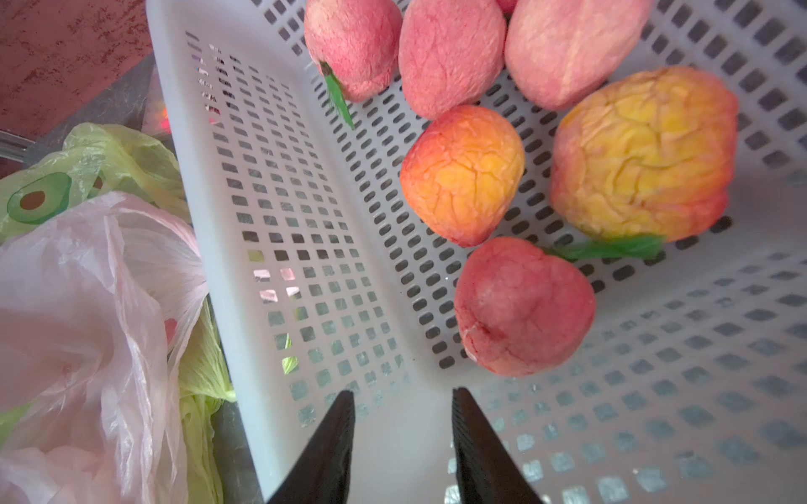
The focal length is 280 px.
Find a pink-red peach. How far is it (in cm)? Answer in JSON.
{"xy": [525, 305], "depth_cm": 12.8}
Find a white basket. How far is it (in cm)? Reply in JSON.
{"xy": [671, 413], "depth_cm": 11.4}
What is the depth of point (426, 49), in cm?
15.1
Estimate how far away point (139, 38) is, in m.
0.422
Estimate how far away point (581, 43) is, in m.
0.128
